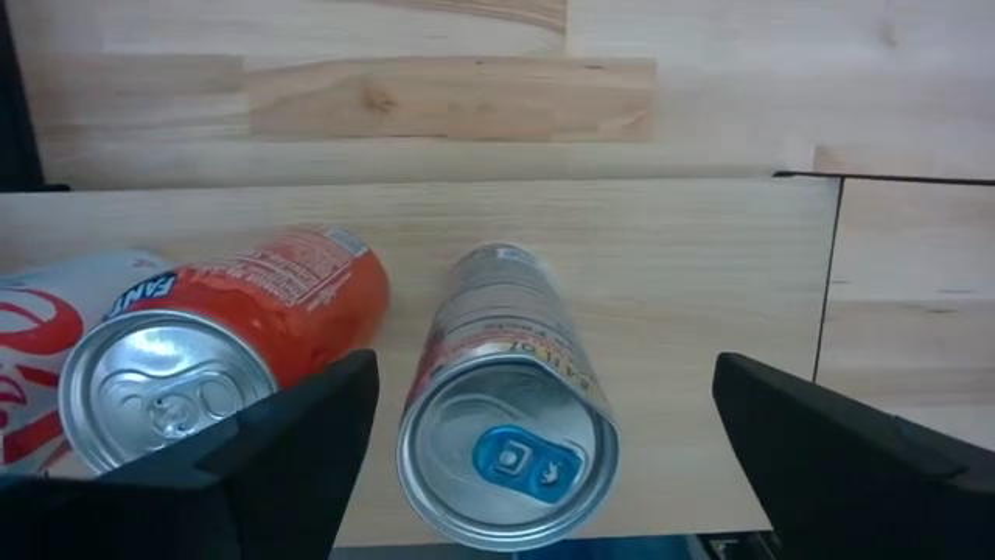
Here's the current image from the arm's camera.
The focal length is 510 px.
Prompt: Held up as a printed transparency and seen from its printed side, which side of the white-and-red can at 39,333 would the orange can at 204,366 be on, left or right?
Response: right

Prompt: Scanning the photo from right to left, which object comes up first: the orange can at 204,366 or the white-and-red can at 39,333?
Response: the orange can

